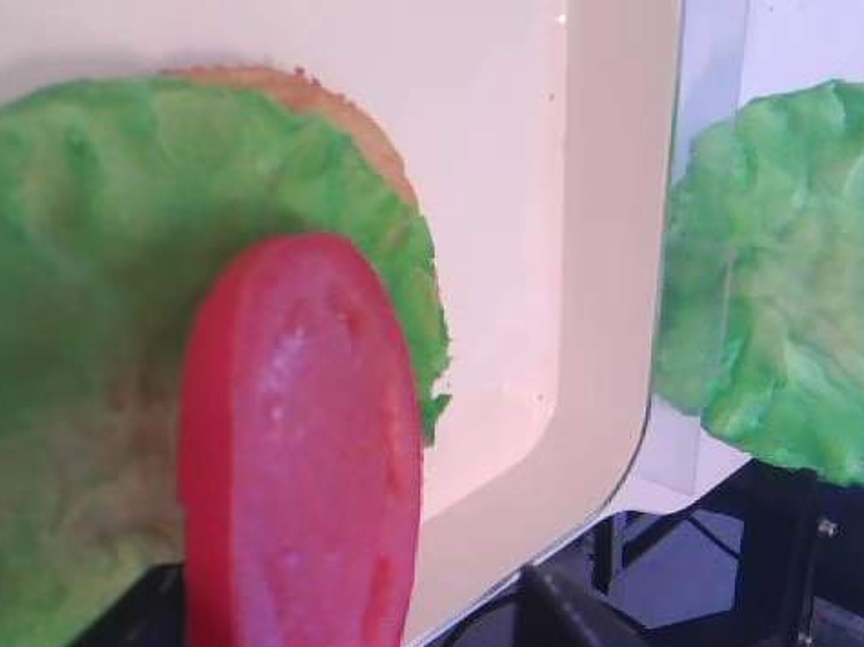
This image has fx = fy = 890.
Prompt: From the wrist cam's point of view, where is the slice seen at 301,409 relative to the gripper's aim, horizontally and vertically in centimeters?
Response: 0.8 left and 2.5 up

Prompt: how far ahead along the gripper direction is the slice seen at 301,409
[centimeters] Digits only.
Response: 0.8

